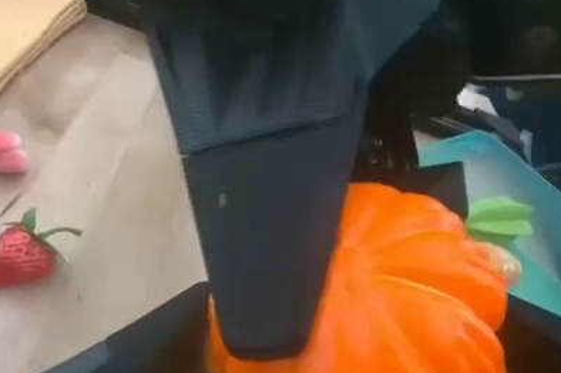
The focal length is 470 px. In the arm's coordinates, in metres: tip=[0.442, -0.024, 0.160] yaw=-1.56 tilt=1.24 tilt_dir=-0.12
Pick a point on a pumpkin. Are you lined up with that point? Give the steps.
Pumpkin: pixel (378, 335)
Going straight down, the gripper lands at: (335, 310)
Offset right in the picture ≈ -0.004 m
Offset up in the picture ≈ -0.024 m
Picture right, in the arm's axes = (cos(yaw), sin(yaw)) = (cos(-1.56), sin(-1.56)) = (0.011, -1.000)
Picture up, in the arm's axes = (-sin(yaw), cos(yaw)) = (1.000, 0.011)
Move = offset right · picture right + offset up · picture up = -0.004 · (0.011, -1.000) + (-0.024) · (1.000, 0.011) = (-0.024, 0.004) m
Goal = tip + move = (0.442, -0.024) + (-0.024, 0.004) = (0.418, -0.020) m
Distance to move = √((-0.024)² + 0.004²) = 0.024 m
Lined up (within 0.02 m)? 0.024 ≥ 0.02, so no
